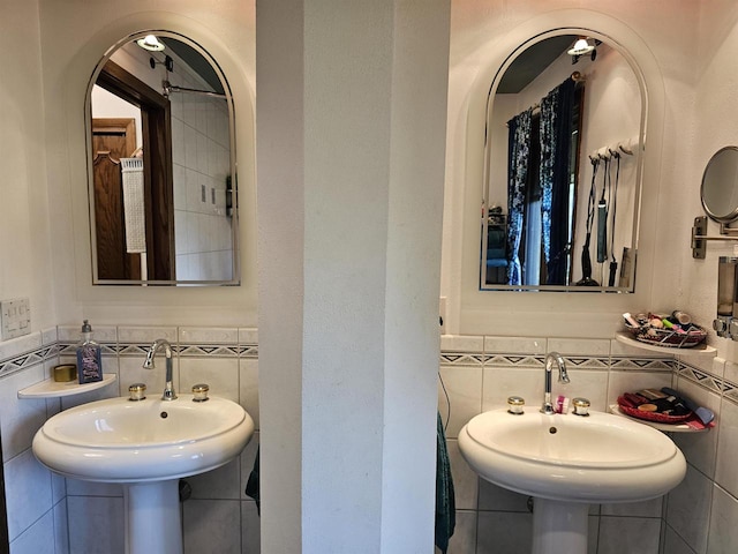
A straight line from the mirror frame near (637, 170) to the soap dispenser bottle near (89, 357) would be 157 cm long.
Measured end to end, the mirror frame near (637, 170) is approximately 70 cm.
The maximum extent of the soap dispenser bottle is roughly 17 cm.
